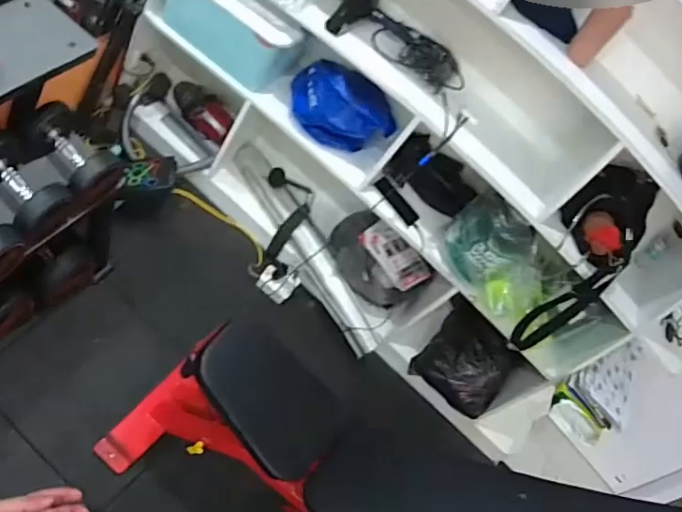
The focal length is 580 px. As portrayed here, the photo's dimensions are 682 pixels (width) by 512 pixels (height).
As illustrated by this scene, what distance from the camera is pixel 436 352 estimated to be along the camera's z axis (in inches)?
75.12

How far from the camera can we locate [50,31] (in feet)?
3.57

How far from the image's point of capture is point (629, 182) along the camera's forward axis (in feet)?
4.42

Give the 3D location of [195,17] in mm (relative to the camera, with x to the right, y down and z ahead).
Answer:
(-398, -689, 1529)

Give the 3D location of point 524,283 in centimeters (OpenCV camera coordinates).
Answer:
(53.1, 9.2, 158.8)

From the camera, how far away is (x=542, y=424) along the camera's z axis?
2.08 m

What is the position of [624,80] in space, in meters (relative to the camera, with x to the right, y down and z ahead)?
(0.826, -0.421, 1.418)

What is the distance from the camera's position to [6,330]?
4.268 feet

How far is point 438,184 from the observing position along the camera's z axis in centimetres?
172.7

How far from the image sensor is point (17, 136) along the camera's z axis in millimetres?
1148

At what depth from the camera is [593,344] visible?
1622mm

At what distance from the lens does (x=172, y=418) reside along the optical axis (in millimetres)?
1376
